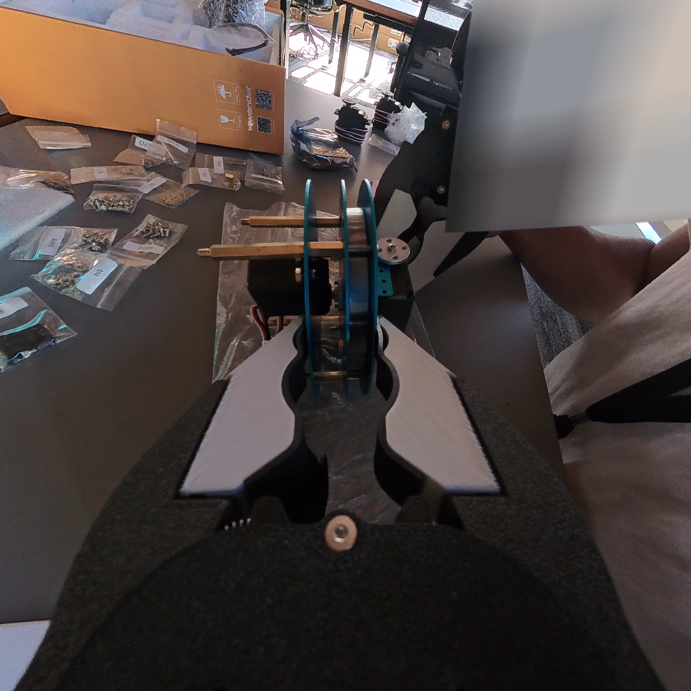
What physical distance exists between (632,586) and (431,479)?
191 millimetres

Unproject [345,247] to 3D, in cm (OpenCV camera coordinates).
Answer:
(0.0, -4.0, 11.8)

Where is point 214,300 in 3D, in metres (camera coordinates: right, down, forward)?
(-0.103, -0.035, 0.228)

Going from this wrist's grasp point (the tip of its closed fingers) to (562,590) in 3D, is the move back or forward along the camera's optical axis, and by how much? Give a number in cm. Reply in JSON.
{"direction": "back", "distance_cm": 10.5}

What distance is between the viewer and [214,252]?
12.0 centimetres

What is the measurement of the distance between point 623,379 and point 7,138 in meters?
0.590

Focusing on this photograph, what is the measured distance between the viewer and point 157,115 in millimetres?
325

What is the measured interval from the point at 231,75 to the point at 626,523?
0.503 meters

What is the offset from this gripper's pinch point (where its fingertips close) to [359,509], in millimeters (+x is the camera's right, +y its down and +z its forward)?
(8, 109, 14)

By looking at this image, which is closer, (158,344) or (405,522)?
(405,522)

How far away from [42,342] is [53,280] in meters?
0.054

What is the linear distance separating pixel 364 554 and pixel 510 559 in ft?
0.080

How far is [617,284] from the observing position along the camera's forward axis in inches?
12.28

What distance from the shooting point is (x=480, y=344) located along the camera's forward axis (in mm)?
264

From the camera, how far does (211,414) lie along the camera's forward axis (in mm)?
80

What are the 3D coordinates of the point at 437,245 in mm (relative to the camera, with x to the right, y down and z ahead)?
(69, -75, 219)

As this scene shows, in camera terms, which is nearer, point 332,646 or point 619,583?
point 332,646

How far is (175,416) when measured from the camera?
6.90 inches

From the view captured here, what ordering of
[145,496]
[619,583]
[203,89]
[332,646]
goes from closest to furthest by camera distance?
[332,646] → [145,496] → [619,583] → [203,89]

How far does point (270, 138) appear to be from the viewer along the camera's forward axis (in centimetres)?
35.8

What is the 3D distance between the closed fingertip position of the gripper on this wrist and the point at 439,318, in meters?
0.148

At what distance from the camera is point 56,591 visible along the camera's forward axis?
0.125m

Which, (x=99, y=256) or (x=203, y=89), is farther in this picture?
(x=203, y=89)

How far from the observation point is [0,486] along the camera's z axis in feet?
0.462

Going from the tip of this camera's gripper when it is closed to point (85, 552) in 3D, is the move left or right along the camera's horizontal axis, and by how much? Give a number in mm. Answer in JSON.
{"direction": "left", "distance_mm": 47}

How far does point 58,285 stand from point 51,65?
258mm

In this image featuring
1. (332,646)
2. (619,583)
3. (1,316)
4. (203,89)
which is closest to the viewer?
(332,646)
